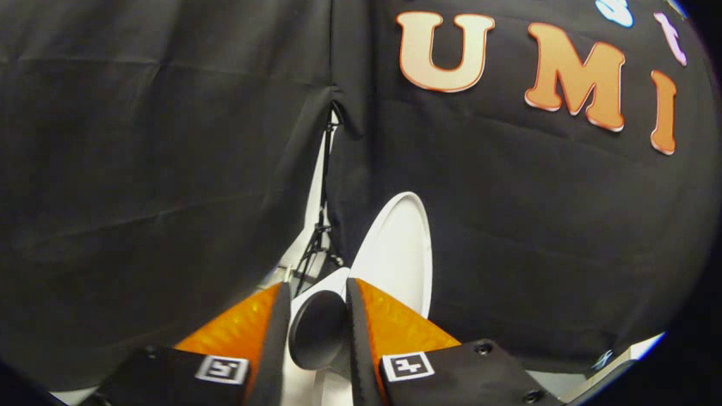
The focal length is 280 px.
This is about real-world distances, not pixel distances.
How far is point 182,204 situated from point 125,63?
0.465m

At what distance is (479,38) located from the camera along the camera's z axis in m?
0.759

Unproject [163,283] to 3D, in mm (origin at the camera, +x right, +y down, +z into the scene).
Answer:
(-584, 315, 659)

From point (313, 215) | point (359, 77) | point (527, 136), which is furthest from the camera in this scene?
point (313, 215)

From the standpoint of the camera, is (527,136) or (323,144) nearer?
(527,136)

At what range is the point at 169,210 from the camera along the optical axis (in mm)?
623

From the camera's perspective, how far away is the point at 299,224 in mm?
1374

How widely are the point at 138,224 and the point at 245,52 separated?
64.2 centimetres

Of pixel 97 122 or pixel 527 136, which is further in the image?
pixel 527 136

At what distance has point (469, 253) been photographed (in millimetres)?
1043

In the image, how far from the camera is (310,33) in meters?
0.870

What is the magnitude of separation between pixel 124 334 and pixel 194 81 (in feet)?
3.011

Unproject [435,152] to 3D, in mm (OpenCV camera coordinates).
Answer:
(290, -211, 1018)

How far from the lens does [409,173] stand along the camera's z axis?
111.7 centimetres

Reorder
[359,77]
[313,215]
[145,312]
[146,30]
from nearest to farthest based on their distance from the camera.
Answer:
[146,30] < [145,312] < [359,77] < [313,215]

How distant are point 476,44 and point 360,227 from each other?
1.158 metres

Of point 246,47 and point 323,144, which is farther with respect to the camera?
point 323,144

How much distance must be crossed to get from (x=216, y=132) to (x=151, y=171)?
0.236 metres

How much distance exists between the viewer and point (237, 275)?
102.5 centimetres

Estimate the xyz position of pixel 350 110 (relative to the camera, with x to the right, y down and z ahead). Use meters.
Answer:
(-0.040, -0.482, 1.205)

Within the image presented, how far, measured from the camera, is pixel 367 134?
129.3 cm

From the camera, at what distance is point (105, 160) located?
0.398 metres

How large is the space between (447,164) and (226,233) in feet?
2.786
